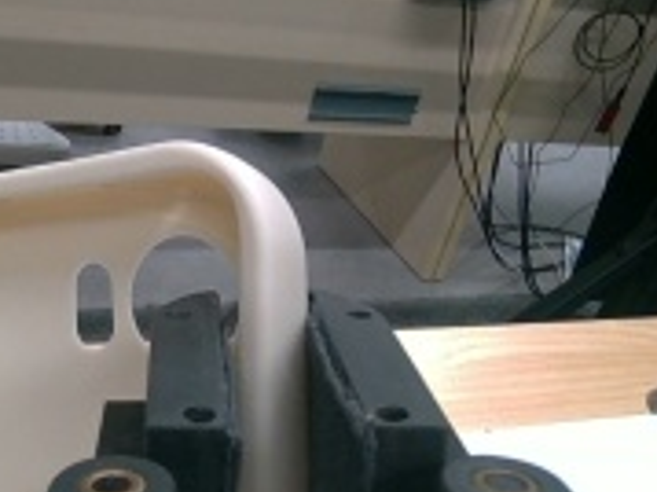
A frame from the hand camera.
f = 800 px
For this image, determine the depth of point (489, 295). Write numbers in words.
Six feet
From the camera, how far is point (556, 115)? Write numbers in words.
Six feet
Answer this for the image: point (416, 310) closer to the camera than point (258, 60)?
Nope
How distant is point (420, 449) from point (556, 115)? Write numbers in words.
Six feet
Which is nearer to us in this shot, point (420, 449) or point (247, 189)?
Point (420, 449)
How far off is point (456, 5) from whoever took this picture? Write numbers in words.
Five feet
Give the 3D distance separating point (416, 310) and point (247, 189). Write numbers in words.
Five feet
